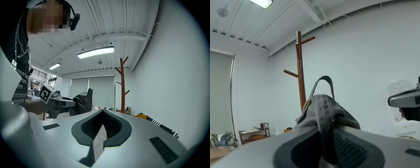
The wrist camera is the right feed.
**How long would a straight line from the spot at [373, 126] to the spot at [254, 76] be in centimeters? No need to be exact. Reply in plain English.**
About 287 centimetres, straight-line.

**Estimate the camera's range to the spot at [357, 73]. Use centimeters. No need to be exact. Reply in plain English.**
Around 125 centimetres.

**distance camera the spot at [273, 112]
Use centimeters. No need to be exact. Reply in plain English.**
Maybe 233 centimetres.

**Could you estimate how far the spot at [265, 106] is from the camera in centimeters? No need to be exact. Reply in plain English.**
Maybe 226 centimetres.

